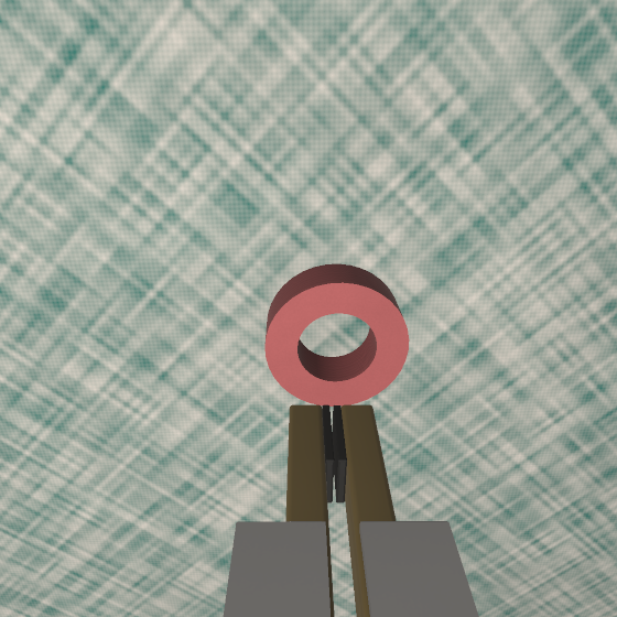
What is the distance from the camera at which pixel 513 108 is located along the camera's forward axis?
0.182m

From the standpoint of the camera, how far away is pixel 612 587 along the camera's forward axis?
311 mm

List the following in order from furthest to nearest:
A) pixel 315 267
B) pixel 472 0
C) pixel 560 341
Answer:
pixel 560 341
pixel 315 267
pixel 472 0

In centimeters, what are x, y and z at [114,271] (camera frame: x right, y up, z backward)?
(-7.9, 1.5, -20.4)

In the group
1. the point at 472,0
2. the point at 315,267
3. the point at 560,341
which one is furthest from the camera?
the point at 560,341

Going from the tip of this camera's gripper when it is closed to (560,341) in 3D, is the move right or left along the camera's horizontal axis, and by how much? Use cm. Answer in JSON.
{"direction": "right", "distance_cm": 10.6}

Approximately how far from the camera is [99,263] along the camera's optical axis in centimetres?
20.3

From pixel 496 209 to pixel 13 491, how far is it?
0.266 metres

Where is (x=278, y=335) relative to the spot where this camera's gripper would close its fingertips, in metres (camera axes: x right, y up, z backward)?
(-0.019, 0.026, -0.039)

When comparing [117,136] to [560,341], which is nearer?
[117,136]

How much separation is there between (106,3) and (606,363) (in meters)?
0.248

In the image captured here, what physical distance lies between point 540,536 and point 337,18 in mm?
283

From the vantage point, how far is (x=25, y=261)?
0.660 ft

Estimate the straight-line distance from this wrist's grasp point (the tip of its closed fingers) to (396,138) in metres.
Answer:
0.105

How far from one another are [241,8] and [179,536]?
25.3 cm

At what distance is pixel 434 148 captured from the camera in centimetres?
18.7

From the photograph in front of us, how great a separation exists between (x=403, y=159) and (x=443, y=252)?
0.042 m

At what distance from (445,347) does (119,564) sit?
0.219 metres

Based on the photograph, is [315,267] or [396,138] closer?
[396,138]

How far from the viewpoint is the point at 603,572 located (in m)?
0.303

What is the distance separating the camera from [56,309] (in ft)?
0.692

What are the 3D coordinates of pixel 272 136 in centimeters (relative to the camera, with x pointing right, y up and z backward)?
(-1.3, 6.2, -18.3)

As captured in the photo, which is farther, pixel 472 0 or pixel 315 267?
pixel 315 267

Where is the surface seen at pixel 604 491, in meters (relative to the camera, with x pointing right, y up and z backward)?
(0.160, -0.099, -0.272)

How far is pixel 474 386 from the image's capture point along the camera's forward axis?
23.7cm

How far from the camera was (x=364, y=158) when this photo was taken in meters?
0.188
